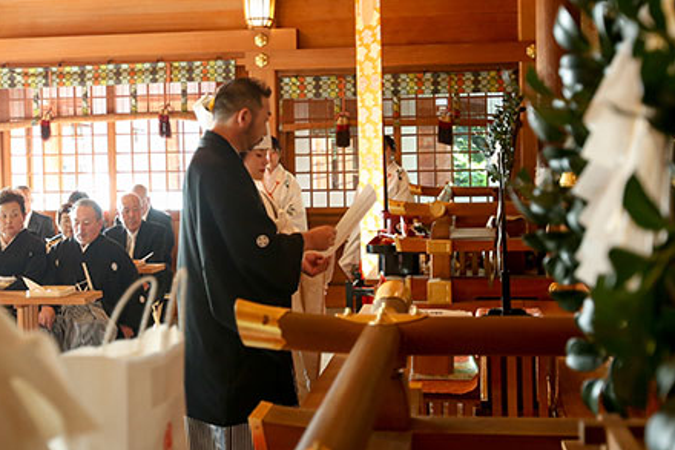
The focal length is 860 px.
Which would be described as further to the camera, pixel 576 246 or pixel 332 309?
pixel 332 309

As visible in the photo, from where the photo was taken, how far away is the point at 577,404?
301 centimetres

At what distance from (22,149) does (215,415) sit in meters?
7.98

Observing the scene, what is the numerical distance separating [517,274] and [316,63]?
5.29 metres

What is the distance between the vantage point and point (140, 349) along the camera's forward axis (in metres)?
1.00

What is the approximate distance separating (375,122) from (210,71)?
4269mm

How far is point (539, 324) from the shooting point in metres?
1.60

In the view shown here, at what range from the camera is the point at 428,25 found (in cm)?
923

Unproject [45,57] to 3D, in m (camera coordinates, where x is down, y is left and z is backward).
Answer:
(-1.90, 3.33, -9.66)

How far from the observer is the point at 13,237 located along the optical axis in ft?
20.7

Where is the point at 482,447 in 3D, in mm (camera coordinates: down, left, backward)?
(403, -263, -1608)

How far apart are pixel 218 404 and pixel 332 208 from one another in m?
6.67

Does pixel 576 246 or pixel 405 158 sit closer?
pixel 576 246

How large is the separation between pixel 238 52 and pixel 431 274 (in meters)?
6.16

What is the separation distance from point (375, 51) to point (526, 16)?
3771mm

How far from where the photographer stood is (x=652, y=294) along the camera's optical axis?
76 cm

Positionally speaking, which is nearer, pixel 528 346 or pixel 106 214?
pixel 528 346

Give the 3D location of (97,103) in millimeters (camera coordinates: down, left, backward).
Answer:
(-1416, 2807, -9955)

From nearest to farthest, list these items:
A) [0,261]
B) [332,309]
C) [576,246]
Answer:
[576,246]
[0,261]
[332,309]

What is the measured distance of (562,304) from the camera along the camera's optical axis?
0.93 meters

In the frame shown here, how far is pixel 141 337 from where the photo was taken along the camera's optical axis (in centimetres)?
101

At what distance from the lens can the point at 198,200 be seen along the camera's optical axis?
2.96 m

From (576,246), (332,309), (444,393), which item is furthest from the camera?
(332,309)
